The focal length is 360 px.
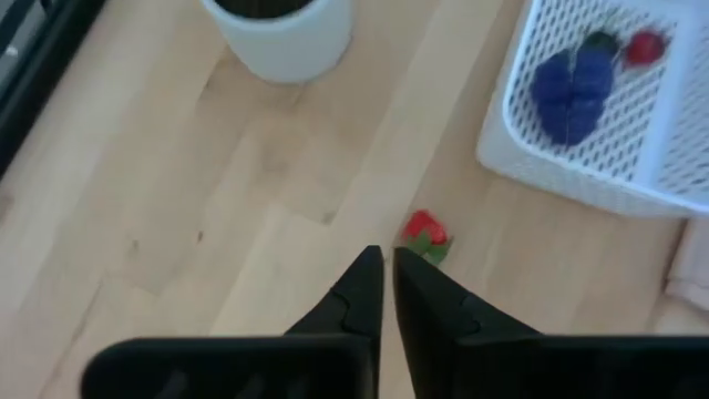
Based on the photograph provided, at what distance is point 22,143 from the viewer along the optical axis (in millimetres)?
289

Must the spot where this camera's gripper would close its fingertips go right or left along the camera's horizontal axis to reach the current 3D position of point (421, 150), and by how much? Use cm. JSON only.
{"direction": "right", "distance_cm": 3.9}

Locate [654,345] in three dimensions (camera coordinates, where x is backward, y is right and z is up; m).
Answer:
(-0.035, 0.030, -0.014)

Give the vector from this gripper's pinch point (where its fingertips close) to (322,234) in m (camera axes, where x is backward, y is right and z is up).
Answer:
(-0.163, -0.036, -0.005)

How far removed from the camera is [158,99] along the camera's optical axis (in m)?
0.29

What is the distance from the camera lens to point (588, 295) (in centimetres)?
25.9

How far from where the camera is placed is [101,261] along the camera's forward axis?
0.908ft

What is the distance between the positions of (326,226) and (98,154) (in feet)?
0.64

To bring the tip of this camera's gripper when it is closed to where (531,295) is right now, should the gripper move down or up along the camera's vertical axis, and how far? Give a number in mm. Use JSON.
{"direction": "down", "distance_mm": 49}

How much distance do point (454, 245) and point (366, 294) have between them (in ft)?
0.68

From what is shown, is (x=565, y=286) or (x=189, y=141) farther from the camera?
(x=189, y=141)

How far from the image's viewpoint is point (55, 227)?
281 mm

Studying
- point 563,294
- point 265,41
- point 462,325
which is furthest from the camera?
point 563,294

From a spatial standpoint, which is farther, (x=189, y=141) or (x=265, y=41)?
(x=189, y=141)

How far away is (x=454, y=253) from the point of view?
26.7 cm

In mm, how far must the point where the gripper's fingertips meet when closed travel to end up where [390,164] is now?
174

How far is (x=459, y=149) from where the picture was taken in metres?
0.28

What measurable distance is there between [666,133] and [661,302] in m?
0.12

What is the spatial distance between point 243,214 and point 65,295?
15.1cm

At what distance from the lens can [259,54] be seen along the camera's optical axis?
0.25m

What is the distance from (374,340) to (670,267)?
296 mm

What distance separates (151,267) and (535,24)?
0.35 metres

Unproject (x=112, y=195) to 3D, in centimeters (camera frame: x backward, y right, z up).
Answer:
(-28.2, -19.4, 0.5)

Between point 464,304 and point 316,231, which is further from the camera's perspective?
point 316,231

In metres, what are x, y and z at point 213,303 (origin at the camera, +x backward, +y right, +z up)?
(-0.270, -0.109, -0.076)

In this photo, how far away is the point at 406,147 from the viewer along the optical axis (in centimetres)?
27.7

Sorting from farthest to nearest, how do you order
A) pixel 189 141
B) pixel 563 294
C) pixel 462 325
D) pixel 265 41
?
pixel 189 141, pixel 563 294, pixel 265 41, pixel 462 325
